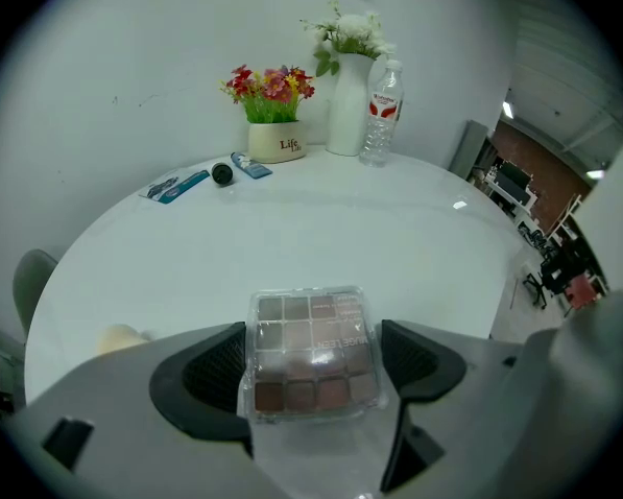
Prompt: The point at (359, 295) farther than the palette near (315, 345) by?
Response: around 2.7 cm

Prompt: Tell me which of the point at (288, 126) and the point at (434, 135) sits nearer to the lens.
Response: the point at (288, 126)

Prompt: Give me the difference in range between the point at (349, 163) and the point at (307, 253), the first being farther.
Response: around 16.9 cm

